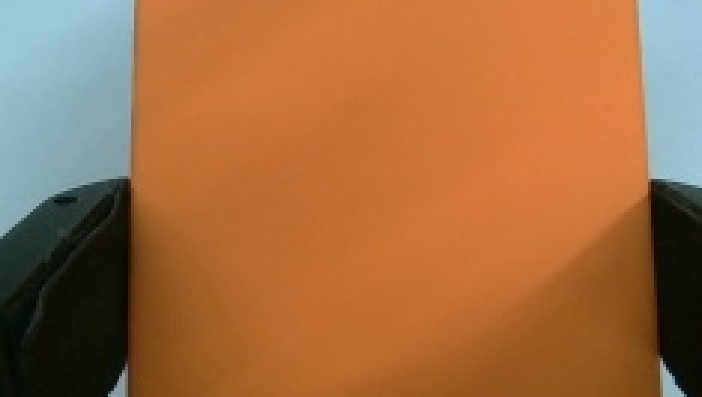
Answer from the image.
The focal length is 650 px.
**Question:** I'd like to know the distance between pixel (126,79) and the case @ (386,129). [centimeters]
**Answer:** ~12.8 cm

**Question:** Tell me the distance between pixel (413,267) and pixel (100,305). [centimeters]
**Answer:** ~3.9 cm

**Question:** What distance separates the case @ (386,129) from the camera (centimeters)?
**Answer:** ~8.6 cm

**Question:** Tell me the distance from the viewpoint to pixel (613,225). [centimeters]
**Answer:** ~8.6 cm

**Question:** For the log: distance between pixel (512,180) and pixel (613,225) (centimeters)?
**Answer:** ~1.5 cm

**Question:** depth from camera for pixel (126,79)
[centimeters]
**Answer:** ~19.0 cm

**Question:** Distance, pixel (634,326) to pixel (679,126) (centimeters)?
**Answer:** ~13.0 cm

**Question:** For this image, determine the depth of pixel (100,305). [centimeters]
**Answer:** ~7.9 cm

